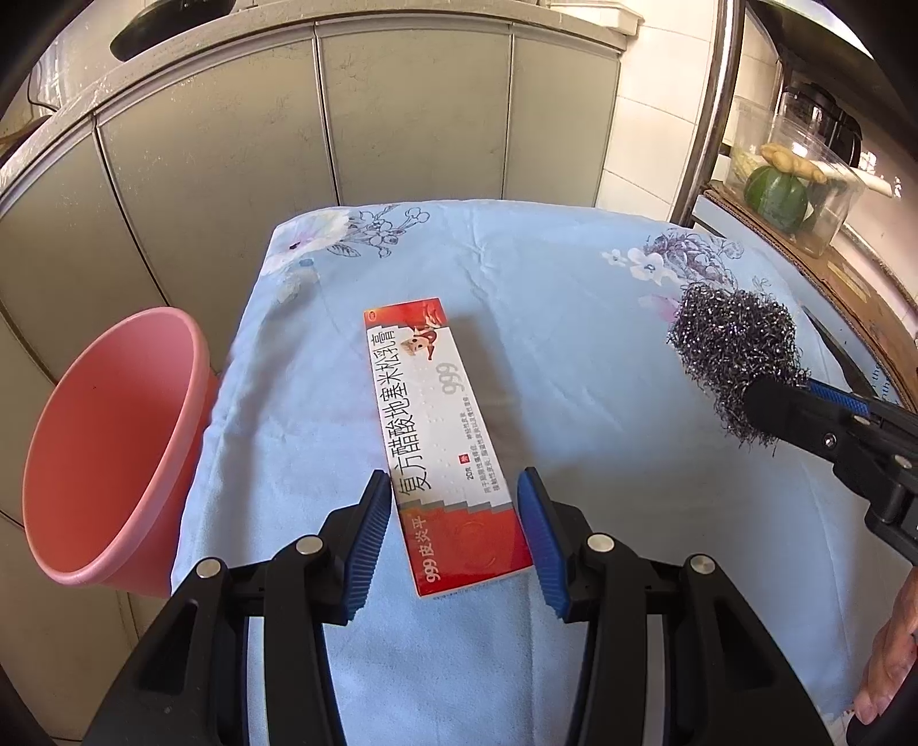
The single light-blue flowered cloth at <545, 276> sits 237 mm from the camera.
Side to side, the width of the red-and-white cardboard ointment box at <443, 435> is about 39 mm.
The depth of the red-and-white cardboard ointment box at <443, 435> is 135 mm.
